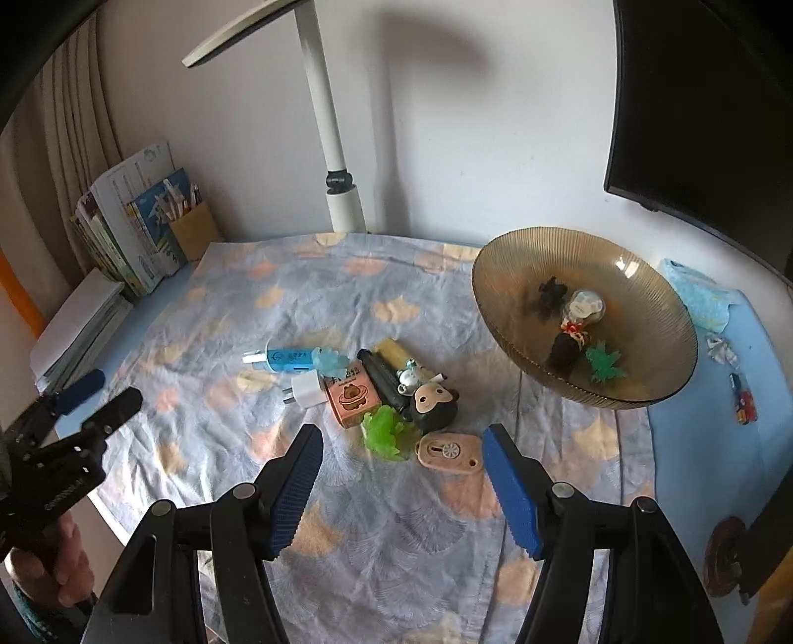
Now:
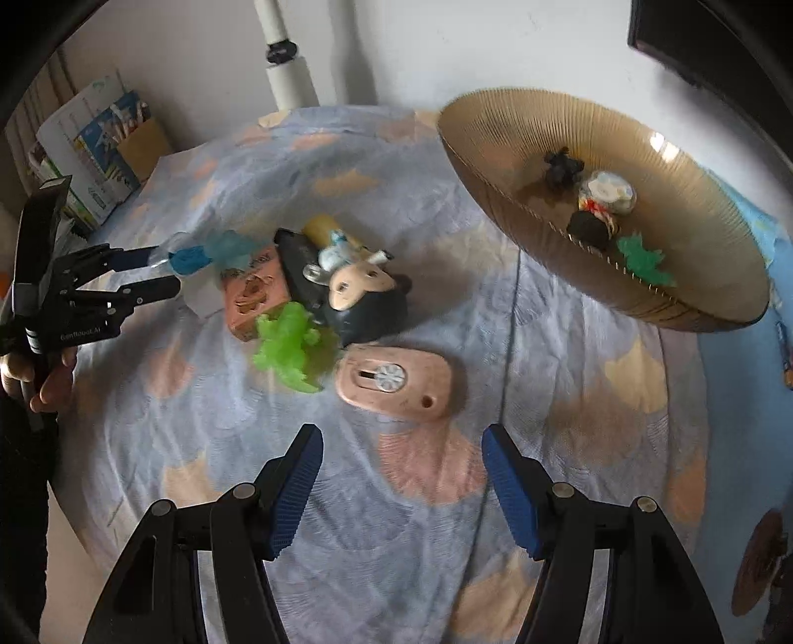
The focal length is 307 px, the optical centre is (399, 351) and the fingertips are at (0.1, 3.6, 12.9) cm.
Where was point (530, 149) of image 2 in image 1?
[529, 279]
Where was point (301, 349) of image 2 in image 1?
[391, 434]
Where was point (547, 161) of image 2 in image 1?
[540, 290]
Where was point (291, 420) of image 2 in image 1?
[386, 478]
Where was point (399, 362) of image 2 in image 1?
[455, 441]
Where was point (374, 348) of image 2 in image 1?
[439, 433]
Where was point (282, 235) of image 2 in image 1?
[364, 354]
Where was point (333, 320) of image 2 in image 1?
[416, 418]
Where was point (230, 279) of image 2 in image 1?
[330, 383]
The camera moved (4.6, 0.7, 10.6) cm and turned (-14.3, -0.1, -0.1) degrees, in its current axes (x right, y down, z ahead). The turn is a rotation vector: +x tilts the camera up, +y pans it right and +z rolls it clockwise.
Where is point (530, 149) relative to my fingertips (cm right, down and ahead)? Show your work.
Same point in image 1: (529, 279)
Lens distortion: too large to triangulate
Depth ≈ 21.6 cm
Right of the camera ≈ 11.9 cm
Down from the camera ≈ -18.5 cm
From the fingertips = (right, down, depth) - fingertips = (11.9, -18.5, 21.6) - (0.1, 3.6, 12.9) = (11.8, -22.1, 8.7) cm
Between the fingers? no
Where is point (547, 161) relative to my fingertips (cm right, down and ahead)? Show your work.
Same point in image 1: (540, 290)
Lens distortion: too large to triangulate
Depth ≈ 19.7 cm
Right of the camera ≈ 12.3 cm
Down from the camera ≈ -15.9 cm
From the fingertips = (right, down, depth) - fingertips = (12.3, -15.9, 19.7) - (0.1, 3.6, 12.9) = (12.2, -19.5, 6.8) cm
Between the fingers? no
